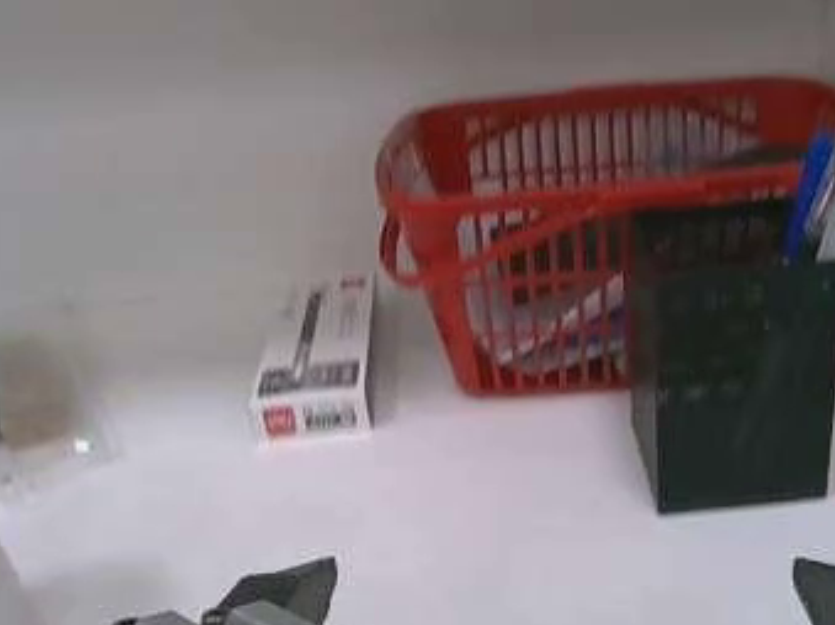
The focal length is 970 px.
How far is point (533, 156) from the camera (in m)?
0.587
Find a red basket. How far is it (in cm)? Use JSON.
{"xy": [508, 195], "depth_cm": 42.0}
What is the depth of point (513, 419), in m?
0.476
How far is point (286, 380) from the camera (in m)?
0.485
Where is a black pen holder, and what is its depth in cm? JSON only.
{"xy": [732, 326], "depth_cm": 36.1}
